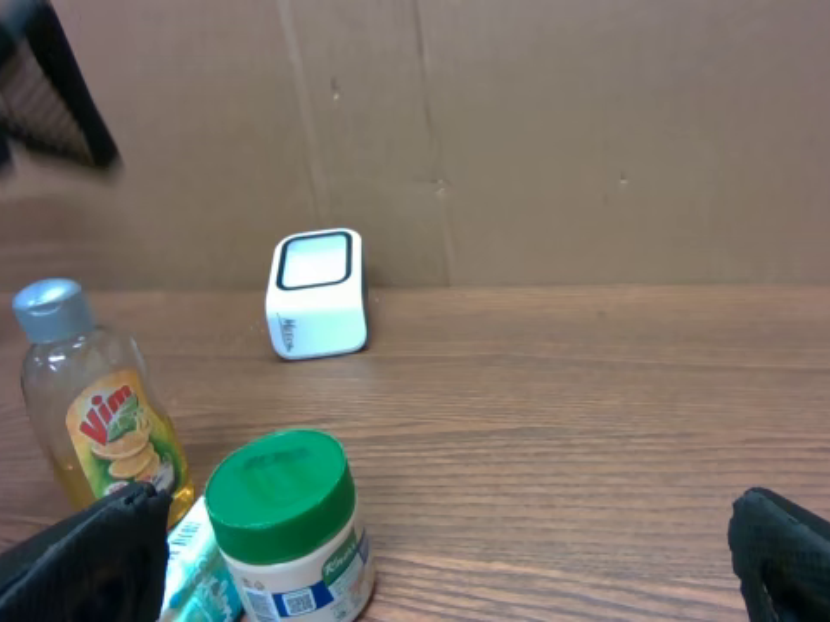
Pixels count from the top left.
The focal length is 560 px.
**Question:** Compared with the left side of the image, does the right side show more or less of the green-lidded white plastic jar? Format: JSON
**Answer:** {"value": "less"}

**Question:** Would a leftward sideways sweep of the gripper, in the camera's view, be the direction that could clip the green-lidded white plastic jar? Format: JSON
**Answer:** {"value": "yes"}

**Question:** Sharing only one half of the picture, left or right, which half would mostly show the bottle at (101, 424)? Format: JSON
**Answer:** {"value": "left"}

